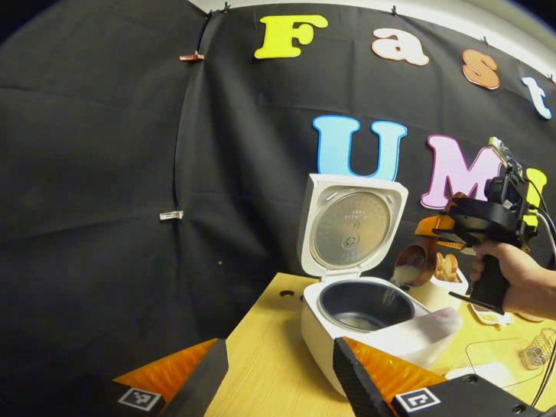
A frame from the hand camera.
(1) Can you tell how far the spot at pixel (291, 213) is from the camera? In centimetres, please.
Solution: Looks like 87 centimetres.
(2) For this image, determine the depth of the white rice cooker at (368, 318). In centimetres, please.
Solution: The white rice cooker at (368, 318) sits about 51 centimetres away.
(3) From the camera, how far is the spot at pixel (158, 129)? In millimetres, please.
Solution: Around 740 millimetres.
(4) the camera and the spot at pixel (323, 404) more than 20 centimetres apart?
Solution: yes
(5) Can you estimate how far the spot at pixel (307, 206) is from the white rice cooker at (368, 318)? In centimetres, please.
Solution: roughly 35 centimetres
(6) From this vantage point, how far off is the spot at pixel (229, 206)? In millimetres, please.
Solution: Somewhere near 911 millimetres.
